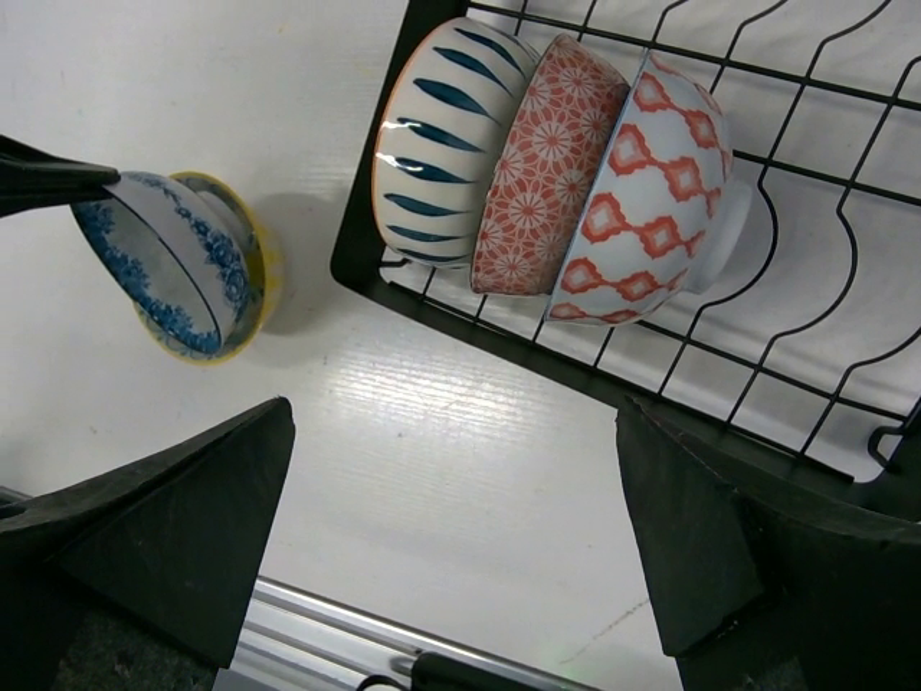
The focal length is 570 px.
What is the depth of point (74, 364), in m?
0.496
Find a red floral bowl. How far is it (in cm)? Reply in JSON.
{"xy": [561, 130], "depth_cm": 20.0}
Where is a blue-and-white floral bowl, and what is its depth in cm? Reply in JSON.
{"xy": [196, 258], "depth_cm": 29.5}
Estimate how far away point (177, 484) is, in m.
0.093
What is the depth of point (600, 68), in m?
0.214
